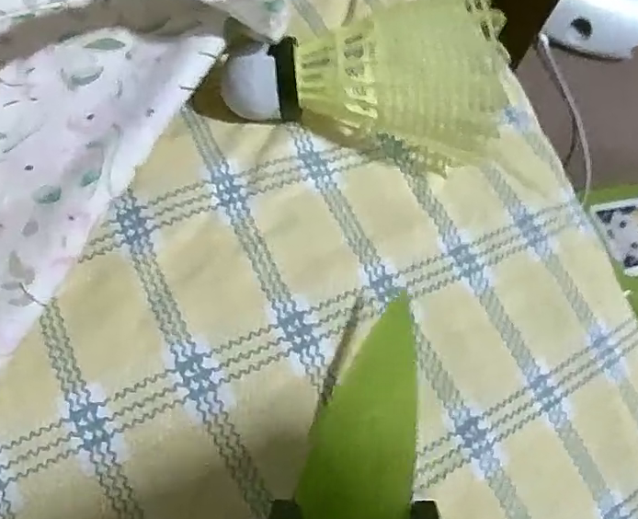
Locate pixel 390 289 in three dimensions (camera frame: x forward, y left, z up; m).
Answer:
(0.160, -0.020, -0.008)

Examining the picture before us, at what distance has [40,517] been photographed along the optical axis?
0.363 feet

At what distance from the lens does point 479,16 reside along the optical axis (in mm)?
152

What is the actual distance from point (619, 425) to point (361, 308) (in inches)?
3.56

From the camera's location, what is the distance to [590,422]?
0.154m

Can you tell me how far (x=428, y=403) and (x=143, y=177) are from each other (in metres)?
0.102

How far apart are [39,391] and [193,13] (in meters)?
0.112

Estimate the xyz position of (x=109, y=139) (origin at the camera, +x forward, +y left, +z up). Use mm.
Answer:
(144, 56, 34)

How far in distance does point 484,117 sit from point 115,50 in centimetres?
10.7

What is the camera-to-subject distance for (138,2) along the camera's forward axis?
153mm

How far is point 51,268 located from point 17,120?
0.168 feet

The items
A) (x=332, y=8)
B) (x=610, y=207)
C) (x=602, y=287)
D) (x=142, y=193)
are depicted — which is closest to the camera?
(x=142, y=193)

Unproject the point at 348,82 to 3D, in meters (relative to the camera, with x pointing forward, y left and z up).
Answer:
(0.161, -0.008, 0.052)

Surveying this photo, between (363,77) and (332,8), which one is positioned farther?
(332,8)

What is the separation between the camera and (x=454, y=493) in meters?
0.135

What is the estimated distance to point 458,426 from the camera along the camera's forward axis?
144mm

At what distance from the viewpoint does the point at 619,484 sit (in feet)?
0.479

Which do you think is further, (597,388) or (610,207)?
(610,207)

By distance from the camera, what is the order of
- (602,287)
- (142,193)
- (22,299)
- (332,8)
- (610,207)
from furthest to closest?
(610,207)
(332,8)
(602,287)
(142,193)
(22,299)

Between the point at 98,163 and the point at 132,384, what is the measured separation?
58 millimetres

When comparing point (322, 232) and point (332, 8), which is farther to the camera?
point (332, 8)

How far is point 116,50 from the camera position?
0.503ft

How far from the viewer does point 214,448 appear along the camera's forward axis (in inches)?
5.05
